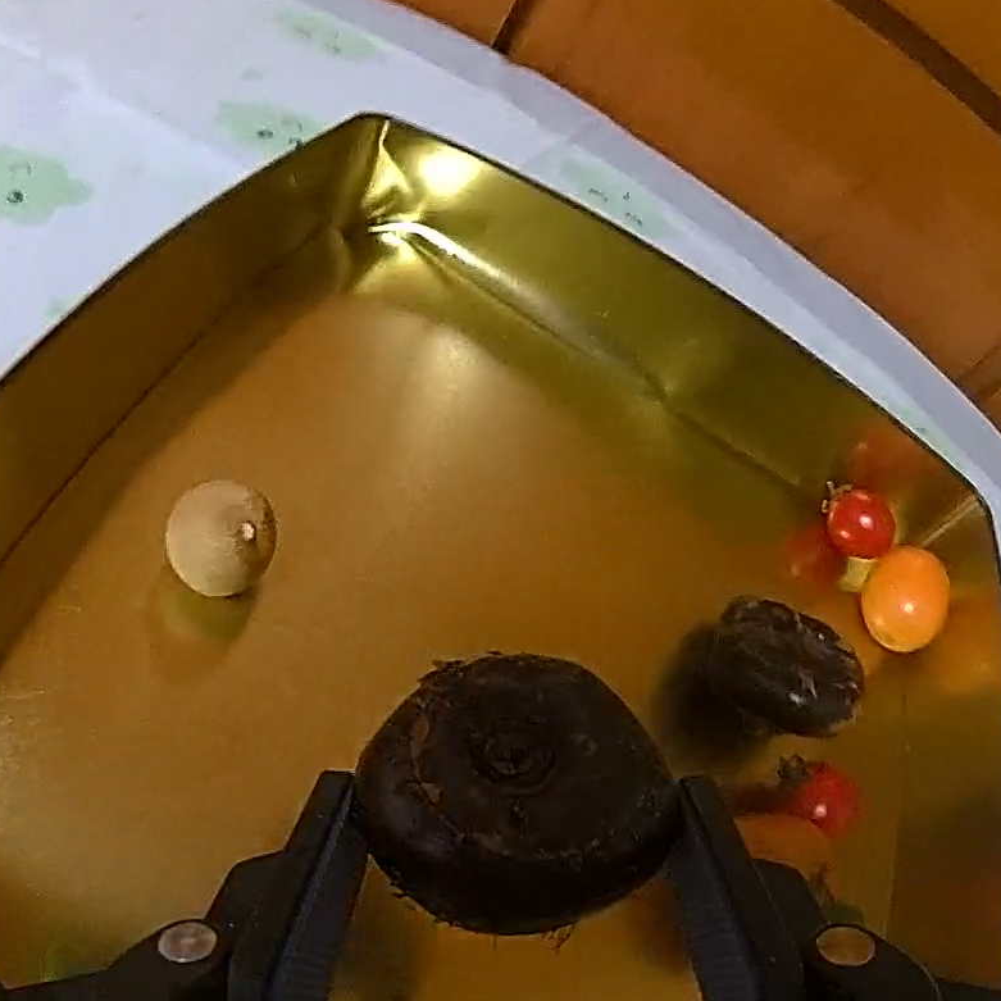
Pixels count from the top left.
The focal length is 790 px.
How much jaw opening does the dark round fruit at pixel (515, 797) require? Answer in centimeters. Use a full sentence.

In reality, the dark round fruit at pixel (515, 797) is 4.1 centimeters wide.

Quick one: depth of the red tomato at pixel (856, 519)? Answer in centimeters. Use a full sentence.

From the viewpoint of this photo, the red tomato at pixel (856, 519) is 27.6 centimeters away.

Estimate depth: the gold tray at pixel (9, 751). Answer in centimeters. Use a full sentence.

Looking through the camera, the gold tray at pixel (9, 751) is about 14.4 centimeters away.

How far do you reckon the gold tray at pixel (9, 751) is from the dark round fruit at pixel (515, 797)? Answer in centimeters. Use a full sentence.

distance from the gold tray at pixel (9, 751) to the dark round fruit at pixel (515, 797) is roughly 11.8 centimeters

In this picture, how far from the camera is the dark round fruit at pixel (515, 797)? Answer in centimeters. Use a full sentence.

The dark round fruit at pixel (515, 797) sits 10.3 centimeters from the camera.

